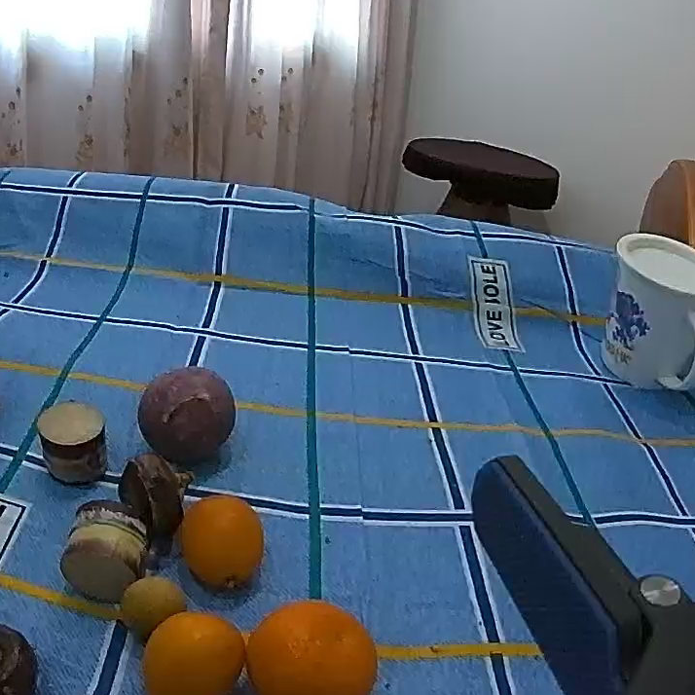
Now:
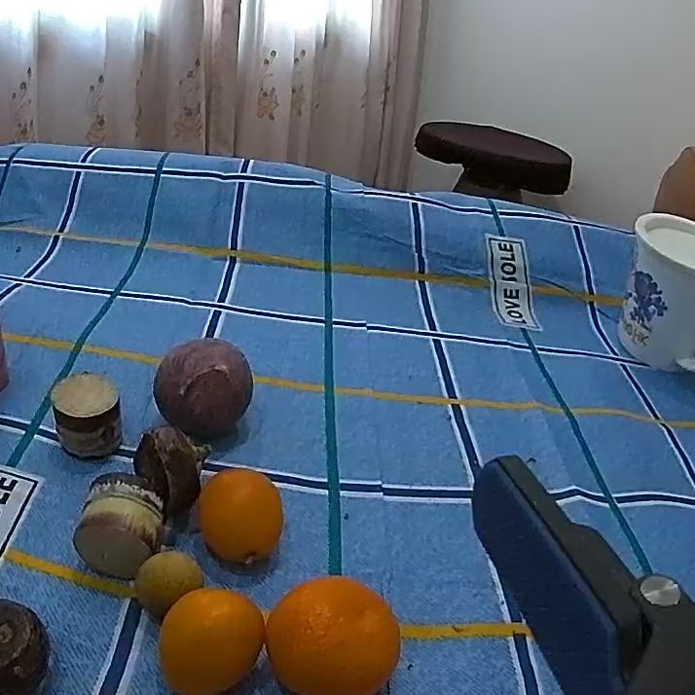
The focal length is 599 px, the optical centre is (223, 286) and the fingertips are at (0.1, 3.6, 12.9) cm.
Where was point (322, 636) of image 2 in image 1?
[301, 657]
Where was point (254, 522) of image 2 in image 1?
[235, 547]
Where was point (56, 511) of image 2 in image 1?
[44, 536]
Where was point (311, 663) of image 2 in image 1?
[291, 683]
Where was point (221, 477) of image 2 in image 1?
[203, 504]
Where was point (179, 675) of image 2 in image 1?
[163, 694]
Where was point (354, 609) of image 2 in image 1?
[332, 631]
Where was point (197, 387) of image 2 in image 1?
[180, 415]
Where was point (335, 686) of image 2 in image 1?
out of view
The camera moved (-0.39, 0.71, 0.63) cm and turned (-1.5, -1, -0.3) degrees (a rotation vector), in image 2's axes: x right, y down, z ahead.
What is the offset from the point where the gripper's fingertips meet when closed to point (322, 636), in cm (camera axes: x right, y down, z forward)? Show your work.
In image 1: (301, 657)
Lens distortion: too large to triangulate
Estimated depth ≈ 16.6 cm
Right of the camera ≈ 3.2 cm
Down from the camera ≈ 11.2 cm
Offset = (right, down, depth) - fingertips = (3.2, 11.2, 16.6) - (0.1, 3.6, 12.9) = (3.1, 7.6, 3.7) cm
Between the fingers? no
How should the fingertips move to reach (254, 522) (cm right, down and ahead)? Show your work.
In image 1: (235, 547)
Lens distortion: too large to triangulate
Estimated depth ≈ 22.5 cm
Right of the camera ≈ 1.2 cm
Down from the camera ≈ 9.4 cm
Offset = (right, down, depth) - fingertips = (1.2, 9.4, 22.5) - (0.1, 3.6, 12.9) = (1.1, 5.8, 9.6) cm
Between the fingers? no
